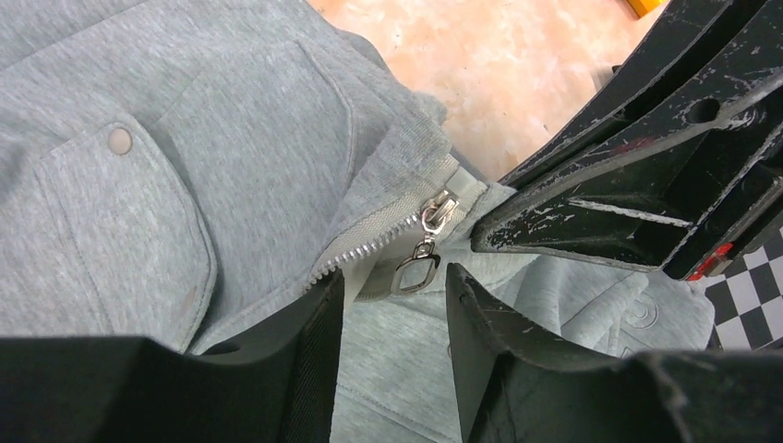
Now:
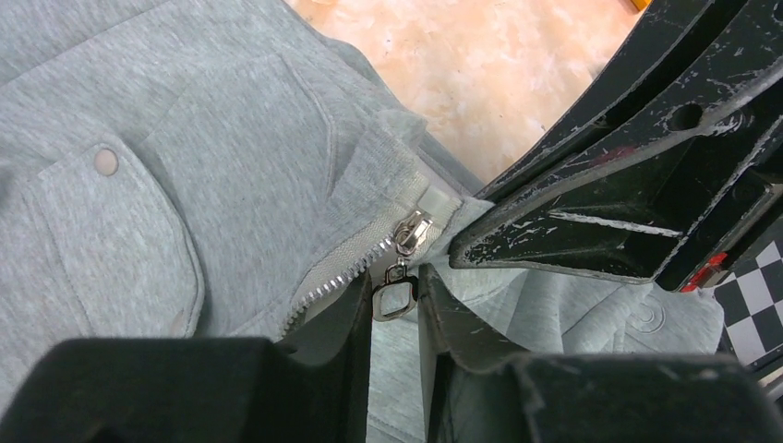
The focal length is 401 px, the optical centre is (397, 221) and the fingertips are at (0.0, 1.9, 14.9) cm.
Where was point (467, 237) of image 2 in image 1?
[491, 221]
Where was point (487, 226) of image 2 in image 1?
[510, 211]
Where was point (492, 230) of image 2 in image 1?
[515, 215]
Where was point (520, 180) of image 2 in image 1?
[542, 168]
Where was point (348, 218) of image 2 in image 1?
[378, 192]
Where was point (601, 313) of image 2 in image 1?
[599, 307]
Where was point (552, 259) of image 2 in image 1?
[568, 246]
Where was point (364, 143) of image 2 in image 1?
[400, 122]
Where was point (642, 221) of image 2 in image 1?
[655, 211]
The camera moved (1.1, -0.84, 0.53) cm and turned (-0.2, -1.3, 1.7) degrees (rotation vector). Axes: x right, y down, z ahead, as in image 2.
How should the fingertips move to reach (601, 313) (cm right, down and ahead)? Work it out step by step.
Match in image 1: (599, 307)
Lens distortion: small
Corrected for the turn = (599, 307) rotated by (0.2, 1.3, -1.7) degrees = (613, 300)
Shift in y = 300 - 313 = -13 px
Pixels from centre = 300 - 221 = 79 px
Depth = (focal length * move down - pixels from centre * move ahead) / shift = (401 * (-0.84) - 79 * 0.53) / (-13) = (-336.84 - 41.87) / (-13) = -378.71 / (-13) = 29.1 cm
Right of the camera ≈ 14.9 cm
Down from the camera ≈ 6.8 cm
From the fingertips = (right, down, depth) - fingertips = (14.9, 6.8, 29.1) - (0.0, 1.9, 14.9) = (14.9, 4.9, 14.2) cm
Is that point where the fingertips would close? no
